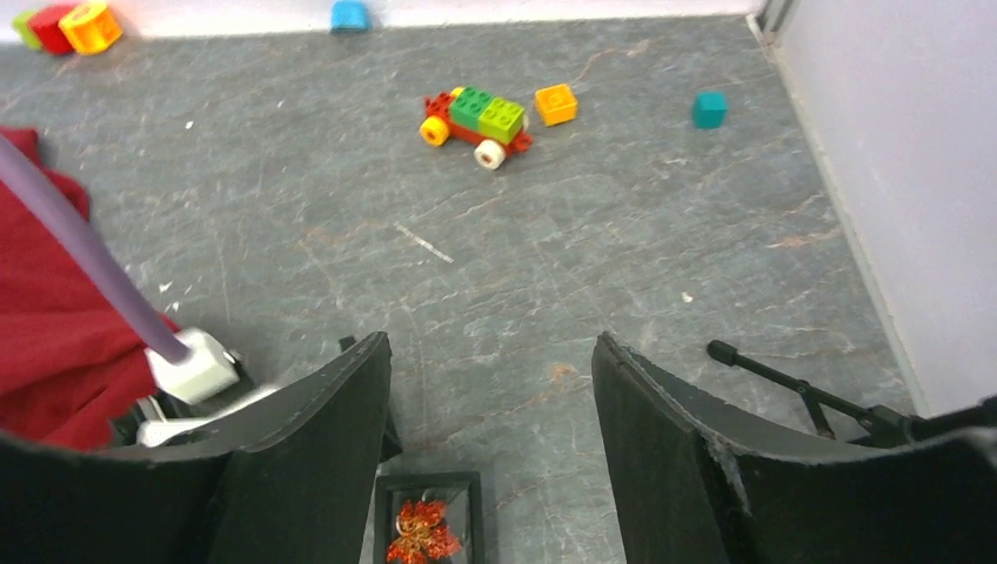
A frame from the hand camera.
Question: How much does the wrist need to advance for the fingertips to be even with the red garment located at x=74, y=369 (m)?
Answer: 0.087 metres

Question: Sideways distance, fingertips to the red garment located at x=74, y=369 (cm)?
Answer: left: 28.2 centimetres

